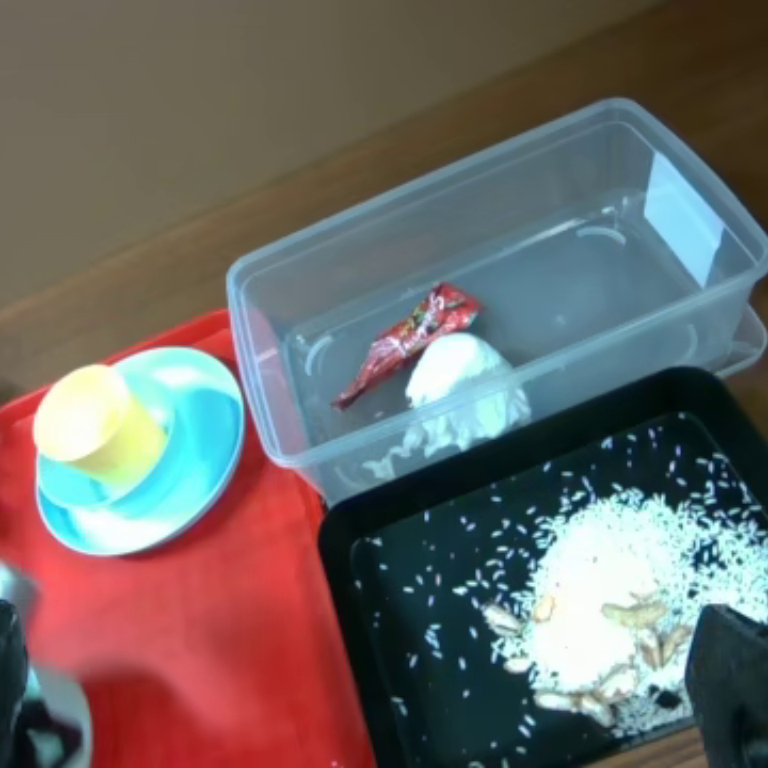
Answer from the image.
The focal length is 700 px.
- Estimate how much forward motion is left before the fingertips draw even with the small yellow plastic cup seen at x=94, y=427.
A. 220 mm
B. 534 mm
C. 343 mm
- C.
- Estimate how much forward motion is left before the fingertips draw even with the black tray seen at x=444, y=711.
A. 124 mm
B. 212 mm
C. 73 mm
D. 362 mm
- B.
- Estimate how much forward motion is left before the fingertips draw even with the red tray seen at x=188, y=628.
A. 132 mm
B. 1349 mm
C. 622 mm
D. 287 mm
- D.
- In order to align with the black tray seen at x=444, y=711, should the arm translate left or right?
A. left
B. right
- B.
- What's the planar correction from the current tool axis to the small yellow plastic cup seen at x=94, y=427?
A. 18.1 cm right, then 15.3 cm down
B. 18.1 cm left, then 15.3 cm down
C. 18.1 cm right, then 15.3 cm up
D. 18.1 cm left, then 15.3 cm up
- B.
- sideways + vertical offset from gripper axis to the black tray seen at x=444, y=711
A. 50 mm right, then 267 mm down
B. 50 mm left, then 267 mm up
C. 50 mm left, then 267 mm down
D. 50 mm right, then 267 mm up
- A.
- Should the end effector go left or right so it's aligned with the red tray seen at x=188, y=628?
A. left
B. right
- A.
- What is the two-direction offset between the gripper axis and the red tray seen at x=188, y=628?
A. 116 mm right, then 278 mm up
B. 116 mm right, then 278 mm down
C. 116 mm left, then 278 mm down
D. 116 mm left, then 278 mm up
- C.
